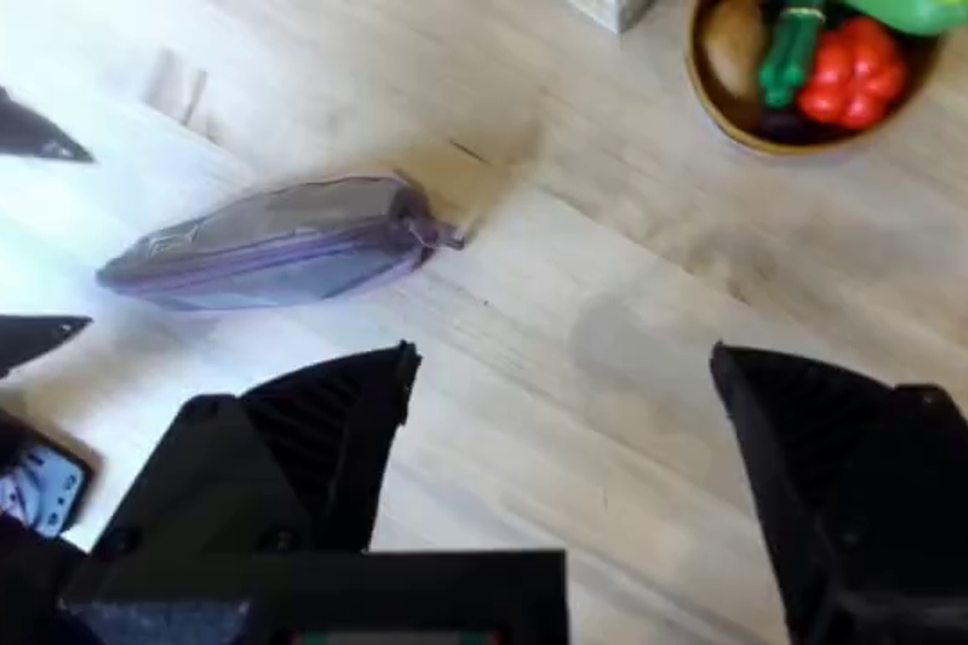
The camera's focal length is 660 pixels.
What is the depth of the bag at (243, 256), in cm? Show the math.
True size ≈ 22.3 cm
Endpoints: (110, 288), (431, 213)
Size in pixels = sqrt((431 - 110)^2 + (288 - 213)^2) = 330 px
Depth = focal length * true size / size in pixels = 660 * 22.3 / 330 = 44.6 cm
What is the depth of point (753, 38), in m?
0.361
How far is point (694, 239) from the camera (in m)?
0.473
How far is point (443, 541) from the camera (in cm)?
51.9
